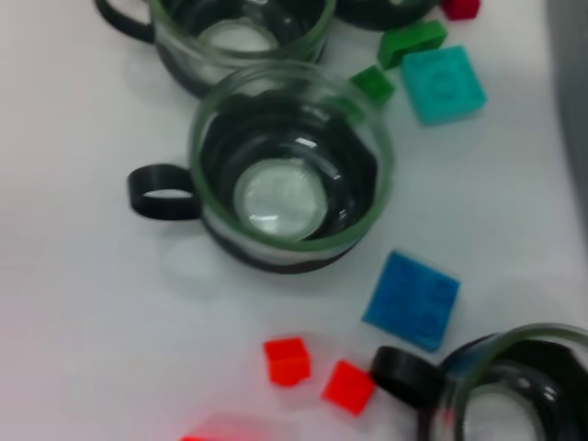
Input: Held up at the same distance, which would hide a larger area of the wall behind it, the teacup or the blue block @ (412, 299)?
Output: The teacup
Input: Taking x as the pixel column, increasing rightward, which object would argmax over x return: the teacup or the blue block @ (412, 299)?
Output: The blue block
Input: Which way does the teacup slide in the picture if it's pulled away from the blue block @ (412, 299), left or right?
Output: Left
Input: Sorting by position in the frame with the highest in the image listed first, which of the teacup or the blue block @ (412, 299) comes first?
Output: The teacup
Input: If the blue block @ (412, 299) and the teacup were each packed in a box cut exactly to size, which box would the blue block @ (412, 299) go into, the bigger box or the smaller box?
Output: The smaller box
